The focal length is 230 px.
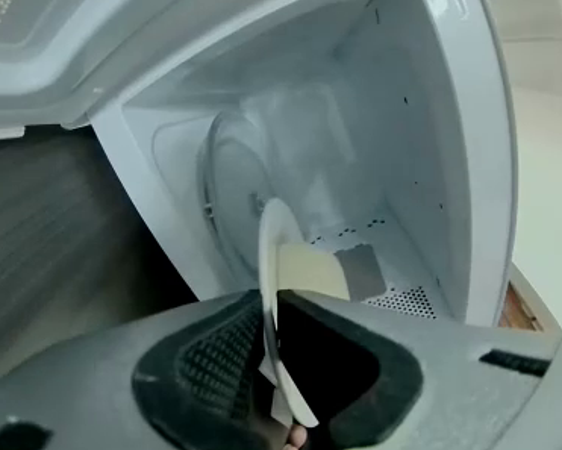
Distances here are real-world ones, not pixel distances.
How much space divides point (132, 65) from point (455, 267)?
260mm

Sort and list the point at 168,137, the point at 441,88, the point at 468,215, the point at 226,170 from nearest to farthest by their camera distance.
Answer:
1. the point at 441,88
2. the point at 468,215
3. the point at 168,137
4. the point at 226,170

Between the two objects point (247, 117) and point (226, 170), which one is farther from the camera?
point (247, 117)

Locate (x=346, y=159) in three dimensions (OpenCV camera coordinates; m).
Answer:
(0.112, -0.107, 0.370)

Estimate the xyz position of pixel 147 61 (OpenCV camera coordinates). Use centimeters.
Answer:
(-6.6, -7.9, 8.3)

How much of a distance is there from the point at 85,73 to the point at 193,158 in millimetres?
110

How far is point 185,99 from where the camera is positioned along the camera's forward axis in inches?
6.45

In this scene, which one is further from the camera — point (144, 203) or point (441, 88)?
point (144, 203)

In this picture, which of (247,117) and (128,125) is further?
(247,117)

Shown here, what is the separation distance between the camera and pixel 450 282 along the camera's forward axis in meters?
0.192

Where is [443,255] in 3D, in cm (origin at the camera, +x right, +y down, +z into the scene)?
(16.5, 3.6, 21.4)

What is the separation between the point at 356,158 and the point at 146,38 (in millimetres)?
351

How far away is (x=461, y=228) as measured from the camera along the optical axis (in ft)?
0.454

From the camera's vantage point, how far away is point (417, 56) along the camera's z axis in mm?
102

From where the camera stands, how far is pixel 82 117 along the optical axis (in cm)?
10.2

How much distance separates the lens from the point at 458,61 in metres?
0.077

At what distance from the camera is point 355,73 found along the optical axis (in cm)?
26.1

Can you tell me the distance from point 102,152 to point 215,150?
105 mm

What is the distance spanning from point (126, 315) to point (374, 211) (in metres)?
0.385

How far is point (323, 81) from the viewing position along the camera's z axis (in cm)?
30.5

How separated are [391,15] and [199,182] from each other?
18.4 centimetres

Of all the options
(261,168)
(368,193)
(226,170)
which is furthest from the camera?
(368,193)

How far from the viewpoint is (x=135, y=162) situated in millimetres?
128
